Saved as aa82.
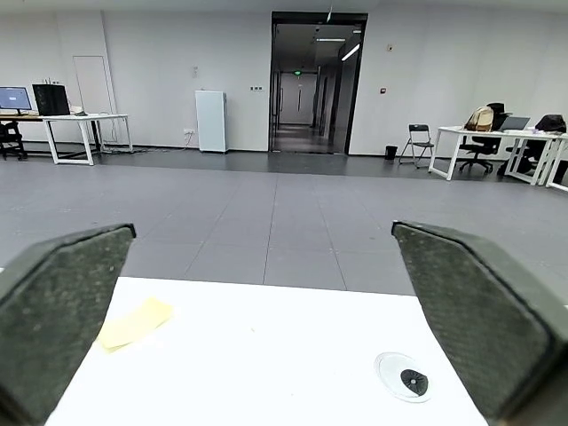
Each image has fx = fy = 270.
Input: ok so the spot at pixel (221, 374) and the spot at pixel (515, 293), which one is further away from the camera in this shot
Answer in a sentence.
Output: Of the two, the spot at pixel (221, 374) and the spot at pixel (515, 293), the farther is the spot at pixel (221, 374).
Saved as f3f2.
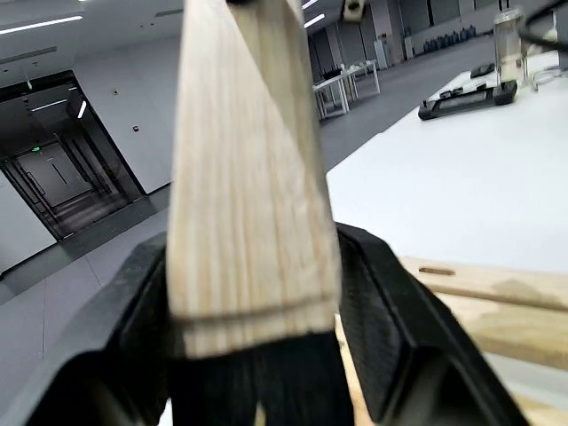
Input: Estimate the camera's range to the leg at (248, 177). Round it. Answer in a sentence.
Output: The leg at (248, 177) has a depth from the camera of 7 centimeters.
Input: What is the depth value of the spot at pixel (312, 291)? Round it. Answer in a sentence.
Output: The range from the camera to the spot at pixel (312, 291) is 6 centimeters.
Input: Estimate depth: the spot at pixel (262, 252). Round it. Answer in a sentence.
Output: The spot at pixel (262, 252) appears at a camera distance of 6 centimeters.
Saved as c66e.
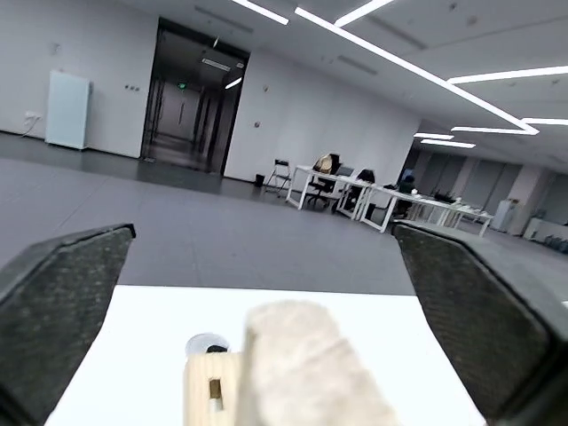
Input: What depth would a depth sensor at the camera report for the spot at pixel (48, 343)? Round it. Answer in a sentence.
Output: The spot at pixel (48, 343) sits 7 centimeters from the camera.
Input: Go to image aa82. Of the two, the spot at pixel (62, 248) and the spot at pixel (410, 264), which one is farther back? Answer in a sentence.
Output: In terms of distance to the camera, between the spot at pixel (62, 248) and the spot at pixel (410, 264) the larger belongs to the spot at pixel (410, 264).
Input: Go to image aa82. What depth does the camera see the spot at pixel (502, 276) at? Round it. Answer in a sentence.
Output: Measured from the camera, the spot at pixel (502, 276) is 6 centimeters away.
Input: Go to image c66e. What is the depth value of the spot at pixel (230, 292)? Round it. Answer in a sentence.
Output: The range from the camera to the spot at pixel (230, 292) is 49 centimeters.
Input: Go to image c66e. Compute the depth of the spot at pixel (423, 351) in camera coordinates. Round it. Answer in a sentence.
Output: The spot at pixel (423, 351) has a depth from the camera of 48 centimeters.
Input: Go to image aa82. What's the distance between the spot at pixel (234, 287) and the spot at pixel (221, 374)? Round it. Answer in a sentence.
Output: In the real scene, the spot at pixel (234, 287) and the spot at pixel (221, 374) are separated by 15 centimeters, point to point.
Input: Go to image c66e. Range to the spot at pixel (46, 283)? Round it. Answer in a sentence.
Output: The camera is separated from the spot at pixel (46, 283) by 7 centimeters.
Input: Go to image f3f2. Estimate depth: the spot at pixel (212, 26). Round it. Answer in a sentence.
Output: The spot at pixel (212, 26) lies at roughly 7 centimeters from the camera.
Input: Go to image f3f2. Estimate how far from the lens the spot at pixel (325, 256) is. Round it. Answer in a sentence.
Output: The spot at pixel (325, 256) has a depth from the camera of 6 centimeters.
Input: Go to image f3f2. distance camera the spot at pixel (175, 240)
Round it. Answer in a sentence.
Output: The estimated depth of the spot at pixel (175, 240) from the camera is 6 centimeters.
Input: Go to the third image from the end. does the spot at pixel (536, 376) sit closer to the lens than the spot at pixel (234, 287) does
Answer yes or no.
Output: yes
